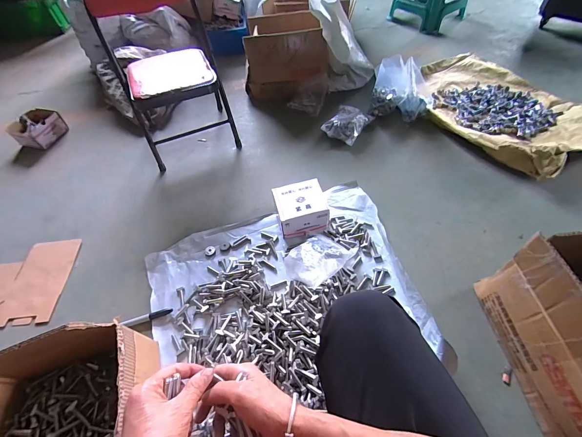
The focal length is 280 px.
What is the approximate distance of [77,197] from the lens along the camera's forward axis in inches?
41.45

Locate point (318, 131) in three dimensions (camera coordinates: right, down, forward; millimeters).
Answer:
(113, -356, 1147)

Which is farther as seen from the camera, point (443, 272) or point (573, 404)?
point (443, 272)

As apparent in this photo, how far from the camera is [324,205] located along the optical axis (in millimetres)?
800

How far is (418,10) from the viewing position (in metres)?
1.589

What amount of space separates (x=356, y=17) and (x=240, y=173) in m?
1.623

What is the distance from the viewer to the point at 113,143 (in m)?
1.218

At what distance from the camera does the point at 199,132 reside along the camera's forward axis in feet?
3.851

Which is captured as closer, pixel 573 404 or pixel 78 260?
pixel 573 404

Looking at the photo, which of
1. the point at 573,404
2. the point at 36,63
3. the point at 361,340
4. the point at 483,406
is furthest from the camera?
the point at 36,63

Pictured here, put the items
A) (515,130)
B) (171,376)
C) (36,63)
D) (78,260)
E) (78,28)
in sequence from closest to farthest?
(171,376)
(78,260)
(515,130)
(78,28)
(36,63)

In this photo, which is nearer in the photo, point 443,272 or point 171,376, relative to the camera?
point 171,376

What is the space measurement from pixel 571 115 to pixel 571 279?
951 millimetres

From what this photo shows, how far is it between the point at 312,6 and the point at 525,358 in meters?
1.226

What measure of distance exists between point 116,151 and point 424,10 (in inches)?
69.60

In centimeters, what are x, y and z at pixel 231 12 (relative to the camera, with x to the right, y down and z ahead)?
(-33.1, -114.9, 155.9)

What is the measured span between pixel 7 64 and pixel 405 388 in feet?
8.930

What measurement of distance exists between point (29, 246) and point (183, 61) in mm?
819

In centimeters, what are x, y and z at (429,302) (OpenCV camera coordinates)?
(35.0, 21.3, 70.5)

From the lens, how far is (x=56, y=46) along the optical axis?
1862 mm

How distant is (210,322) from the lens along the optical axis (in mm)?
709

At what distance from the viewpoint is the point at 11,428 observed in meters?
0.517

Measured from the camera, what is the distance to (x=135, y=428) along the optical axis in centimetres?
24.4
